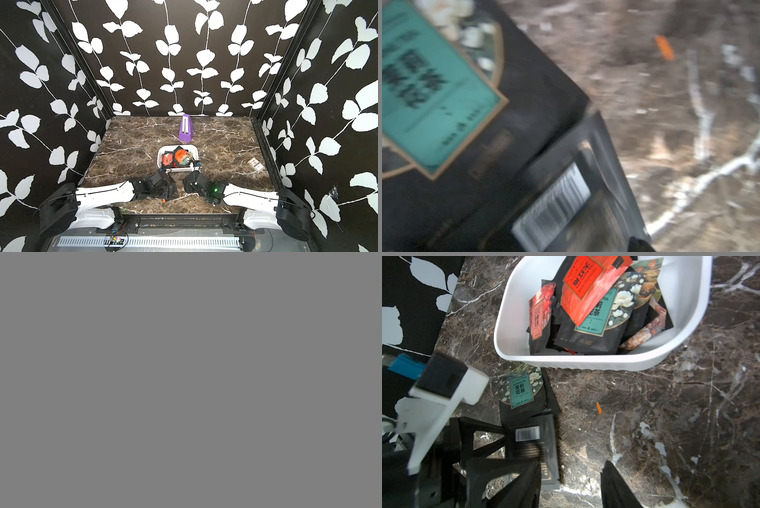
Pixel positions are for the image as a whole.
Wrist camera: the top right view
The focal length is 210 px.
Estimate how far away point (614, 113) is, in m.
0.12
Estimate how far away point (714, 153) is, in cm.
14.7
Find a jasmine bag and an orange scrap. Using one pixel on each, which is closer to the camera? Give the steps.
Jasmine bag: at (404, 85), depth ≈ 6.5 cm
Orange scrap: at (665, 47), depth ≈ 12.4 cm
Depths: 6.5 < 12.4
Closer to the camera: jasmine bag
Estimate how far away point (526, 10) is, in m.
0.10
